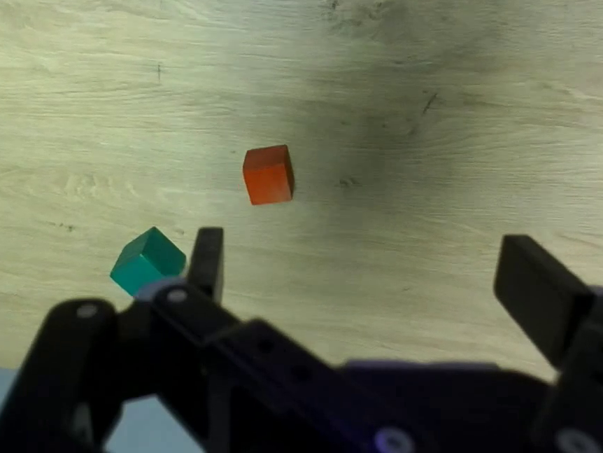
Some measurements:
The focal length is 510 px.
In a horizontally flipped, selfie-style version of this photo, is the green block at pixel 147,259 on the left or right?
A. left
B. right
B
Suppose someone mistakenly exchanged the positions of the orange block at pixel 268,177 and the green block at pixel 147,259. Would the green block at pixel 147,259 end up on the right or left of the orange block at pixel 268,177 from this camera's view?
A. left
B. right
B
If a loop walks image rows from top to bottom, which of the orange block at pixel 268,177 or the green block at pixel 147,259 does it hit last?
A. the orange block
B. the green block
B
